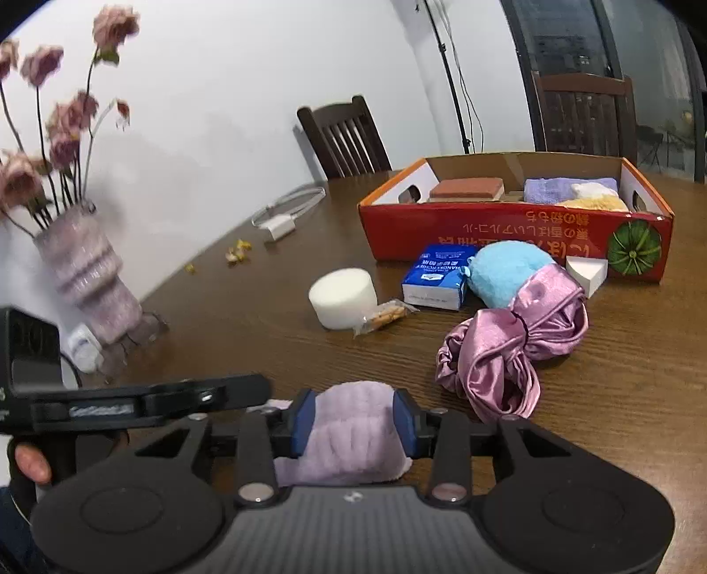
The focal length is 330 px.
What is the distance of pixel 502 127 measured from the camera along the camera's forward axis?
1.521m

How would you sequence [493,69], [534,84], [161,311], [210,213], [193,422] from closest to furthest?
[193,422], [161,311], [210,213], [534,84], [493,69]

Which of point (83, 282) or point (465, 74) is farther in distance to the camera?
point (465, 74)

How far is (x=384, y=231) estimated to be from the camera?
0.346 metres

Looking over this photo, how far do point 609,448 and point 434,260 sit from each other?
0.219 metres

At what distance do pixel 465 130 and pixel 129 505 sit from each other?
2033 mm

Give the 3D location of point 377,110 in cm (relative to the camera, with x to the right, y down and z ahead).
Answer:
(9.7, -90.5, 121.8)

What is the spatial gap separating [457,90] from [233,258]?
167.2 centimetres

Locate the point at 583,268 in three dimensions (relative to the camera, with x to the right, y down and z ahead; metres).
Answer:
(0.199, -0.044, 0.232)

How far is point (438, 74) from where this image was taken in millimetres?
1470

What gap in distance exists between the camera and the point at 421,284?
0.275 meters

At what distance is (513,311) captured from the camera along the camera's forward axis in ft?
0.608

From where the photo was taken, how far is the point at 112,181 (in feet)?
1.583

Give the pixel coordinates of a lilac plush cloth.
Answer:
(349, 437)

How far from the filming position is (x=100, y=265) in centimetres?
40.5

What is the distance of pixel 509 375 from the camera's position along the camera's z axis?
17.2 centimetres

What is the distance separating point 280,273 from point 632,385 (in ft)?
1.388

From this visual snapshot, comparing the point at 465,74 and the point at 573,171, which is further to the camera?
the point at 465,74
